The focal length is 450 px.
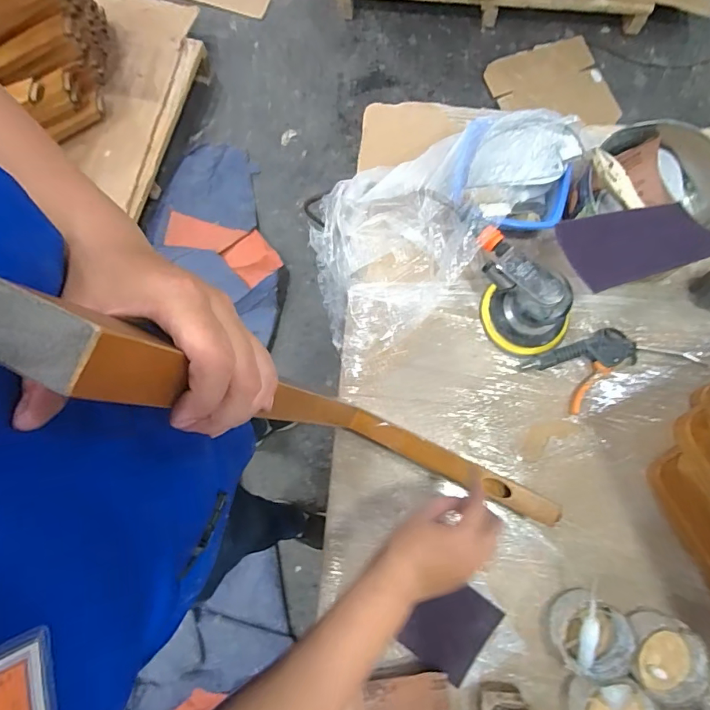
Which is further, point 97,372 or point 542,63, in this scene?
point 542,63

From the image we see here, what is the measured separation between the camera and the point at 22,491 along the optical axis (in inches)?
7.32

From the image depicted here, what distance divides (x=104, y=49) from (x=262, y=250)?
0.838 metres

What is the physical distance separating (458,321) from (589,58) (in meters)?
1.426

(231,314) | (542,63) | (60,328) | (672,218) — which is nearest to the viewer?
(60,328)

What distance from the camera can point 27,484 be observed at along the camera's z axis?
0.189 m

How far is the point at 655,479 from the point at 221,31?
1.893m

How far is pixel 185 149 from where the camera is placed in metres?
1.537

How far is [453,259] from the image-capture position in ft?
1.873

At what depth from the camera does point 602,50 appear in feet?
4.919

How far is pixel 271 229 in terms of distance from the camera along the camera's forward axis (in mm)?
1465

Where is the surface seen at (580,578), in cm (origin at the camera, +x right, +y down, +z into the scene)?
(27.5, 27.2, 52.7)

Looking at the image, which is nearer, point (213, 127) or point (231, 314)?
point (231, 314)

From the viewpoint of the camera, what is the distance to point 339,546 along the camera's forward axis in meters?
0.554

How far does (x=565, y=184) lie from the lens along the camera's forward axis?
0.603 m

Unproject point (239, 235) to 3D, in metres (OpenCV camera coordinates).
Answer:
(-0.355, -0.367, 1.451)

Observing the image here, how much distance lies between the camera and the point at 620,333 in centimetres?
58.7

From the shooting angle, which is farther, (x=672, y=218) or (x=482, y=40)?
(x=482, y=40)

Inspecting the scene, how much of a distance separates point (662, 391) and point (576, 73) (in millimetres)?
1381

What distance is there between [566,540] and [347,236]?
0.486 metres

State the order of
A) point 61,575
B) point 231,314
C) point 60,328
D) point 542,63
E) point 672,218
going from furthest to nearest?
point 542,63 > point 672,218 > point 231,314 > point 61,575 > point 60,328

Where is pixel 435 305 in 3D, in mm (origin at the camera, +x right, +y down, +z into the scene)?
(110, -65, 613)

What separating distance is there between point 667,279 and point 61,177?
27.02 inches
